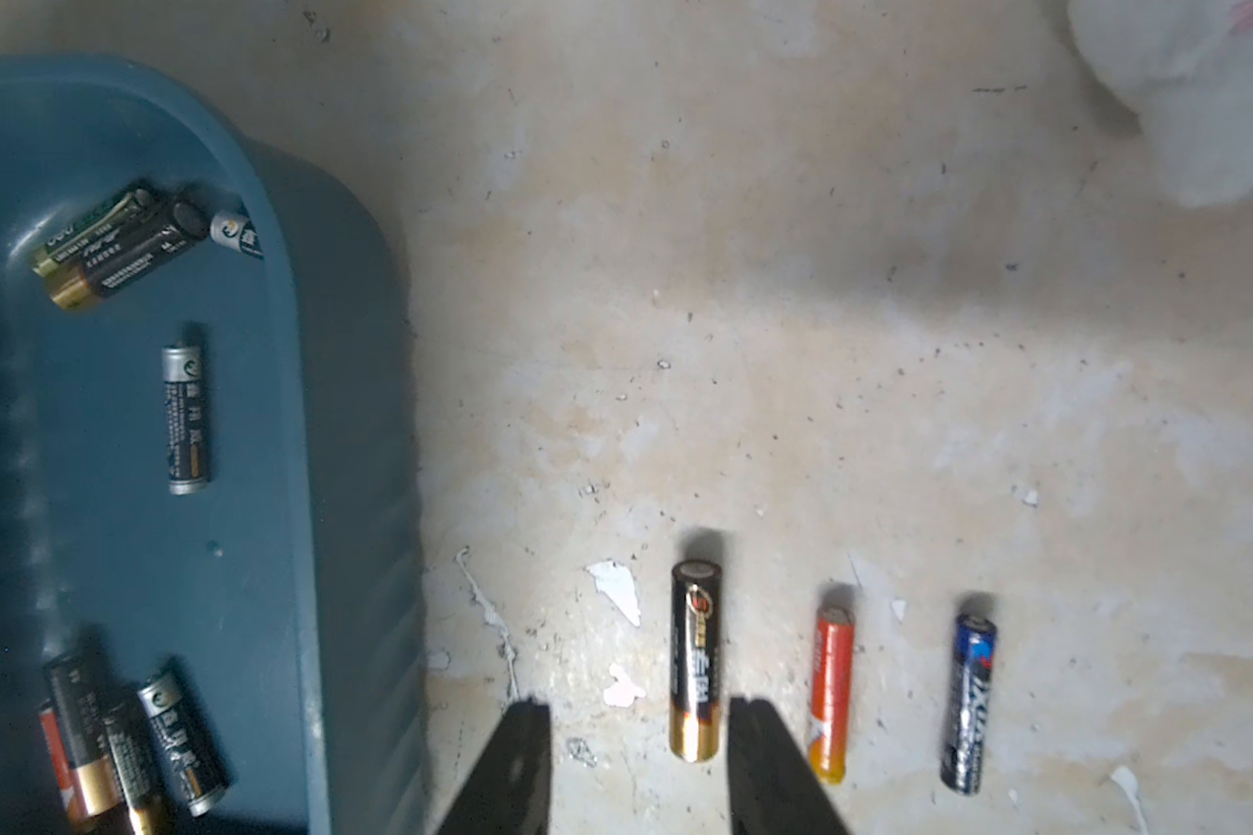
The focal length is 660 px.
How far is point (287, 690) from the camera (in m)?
0.213
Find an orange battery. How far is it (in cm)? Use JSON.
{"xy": [836, 623], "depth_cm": 17.5}
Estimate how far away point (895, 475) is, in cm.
17.7
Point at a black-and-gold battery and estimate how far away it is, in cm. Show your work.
Position in the image: (698, 577)
Edge pixels: (694, 761), (696, 560)
Size in pixels = sqrt((696 - 694)**2 + (761 - 560)**2) = 201 px
Physical size ~ 5.1 cm
Depth = focal length * physical size / size in pixels = 660 * 5.1 / 201 = 16.7 cm
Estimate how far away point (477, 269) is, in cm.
19.2
